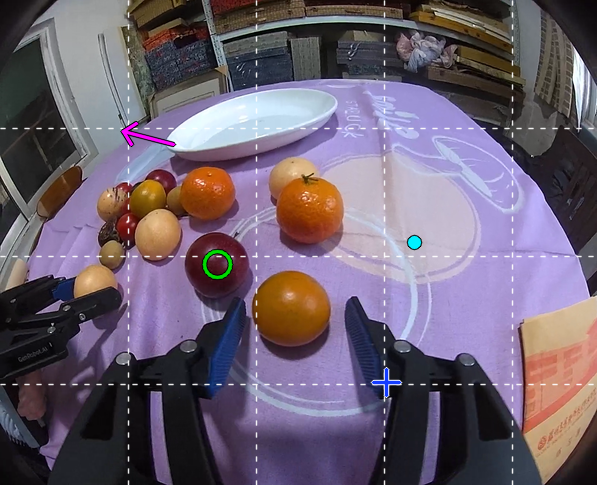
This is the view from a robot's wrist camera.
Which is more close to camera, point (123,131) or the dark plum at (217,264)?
the dark plum at (217,264)
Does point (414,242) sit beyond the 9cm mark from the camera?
yes
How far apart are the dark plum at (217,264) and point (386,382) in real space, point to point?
10.3cm
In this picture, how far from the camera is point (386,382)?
6.1cm
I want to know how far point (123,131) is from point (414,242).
175.5cm
